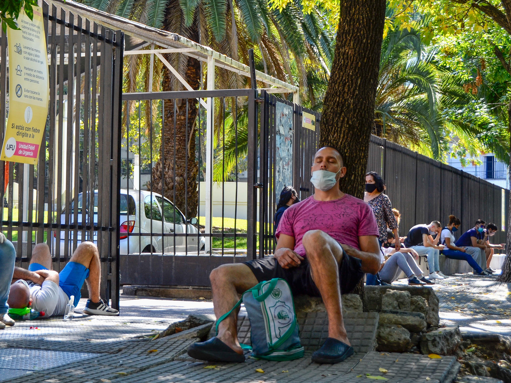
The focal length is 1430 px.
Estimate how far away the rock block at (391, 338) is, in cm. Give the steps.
Edges: (376, 338), (410, 338)
Physical size ≈ 22.5 cm
Size in pixels = 410 - 376 = 34 px
Distance from the camera = focal length × physical size / size in pixels = 1430 × 22.5 / 34 = 946.3 cm
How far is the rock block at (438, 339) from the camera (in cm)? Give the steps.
Edges: (419, 342), (461, 340)
Physical size ≈ 27.6 cm
Size in pixels = √((461 - 419)² + (342 - 340)²) = 42 px
Distance from the camera = focal length × physical size / size in pixels = 1430 × 27.6 / 42 = 939.7 cm
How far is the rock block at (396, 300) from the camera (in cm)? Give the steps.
Edges: (381, 300), (410, 300)
Physical size ≈ 22.9 cm
Size in pixels = 410 - 381 = 29 px
Distance from the camera = focal length × physical size / size in pixels = 1430 × 22.9 / 29 = 1129.2 cm
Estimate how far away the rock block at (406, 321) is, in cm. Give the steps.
Edges: (378, 319), (426, 323)
Physical size ≈ 33.3 cm
Size in pixels = √((426 - 378)² + (323 - 319)²) = 48 px
Distance from the camera = focal length × physical size / size in pixels = 1430 × 33.3 / 48 = 992.1 cm
